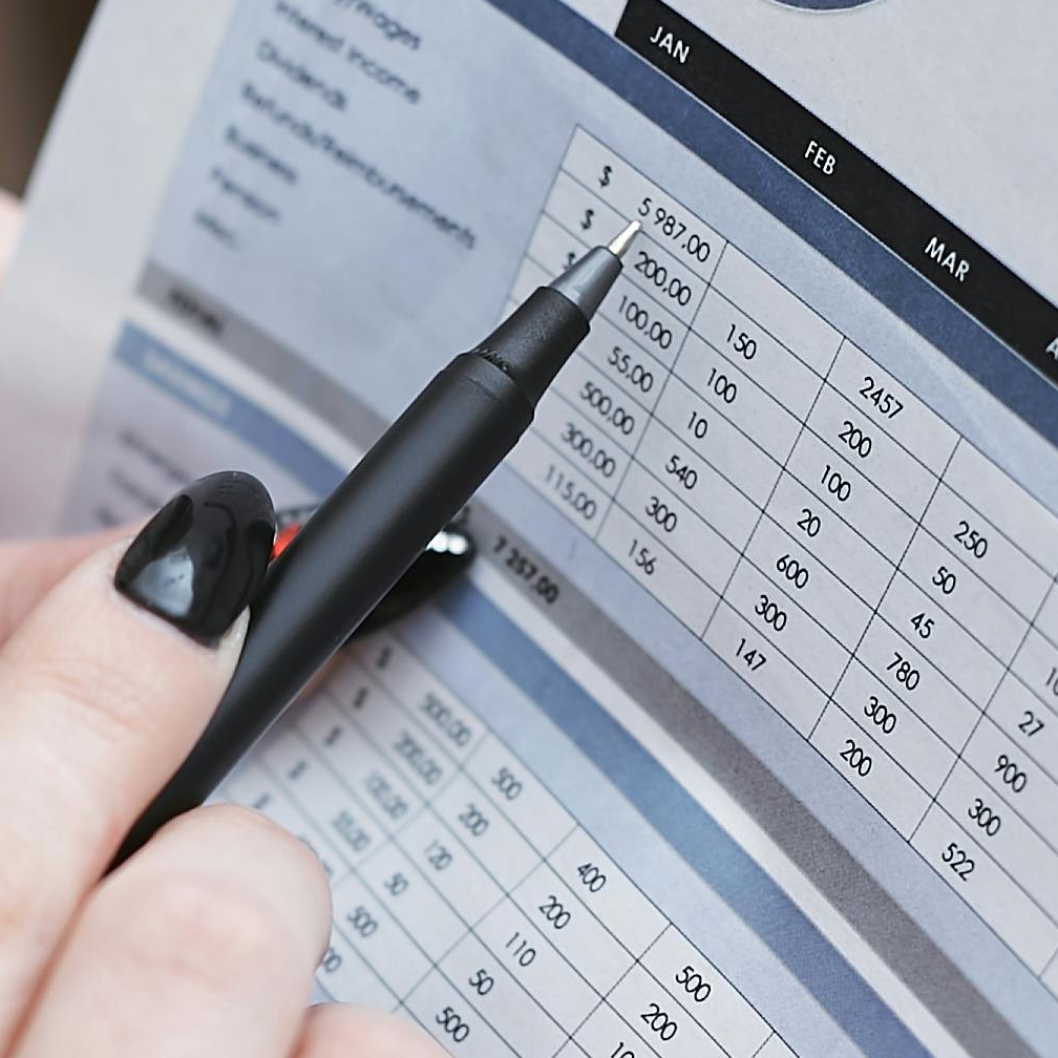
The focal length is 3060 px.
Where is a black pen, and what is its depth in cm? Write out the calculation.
Pixel: (388, 519)
Edge pixels: (119, 859), (636, 220)
Apparent span = sqrt((636 - 119)^2 + (859 - 220)^2) = 822 px
Physical span: about 6.5 cm
Distance from the camera = focal length * physical span / apparent span = 3060 * 6.5 / 822 = 24.2 cm
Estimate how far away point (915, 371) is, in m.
0.24
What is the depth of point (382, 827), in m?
0.27
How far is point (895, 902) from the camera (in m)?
0.24
